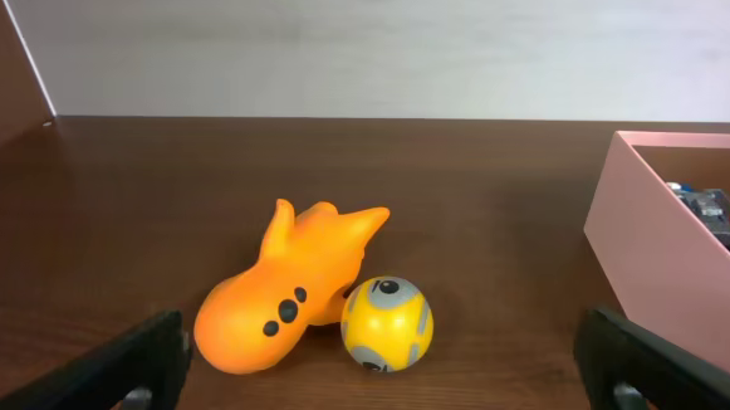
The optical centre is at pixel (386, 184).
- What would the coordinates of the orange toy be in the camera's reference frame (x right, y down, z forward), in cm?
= -6.4, 6.9, 24.9
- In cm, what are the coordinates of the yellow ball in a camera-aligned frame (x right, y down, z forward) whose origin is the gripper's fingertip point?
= 0.2, 4.6, 13.9
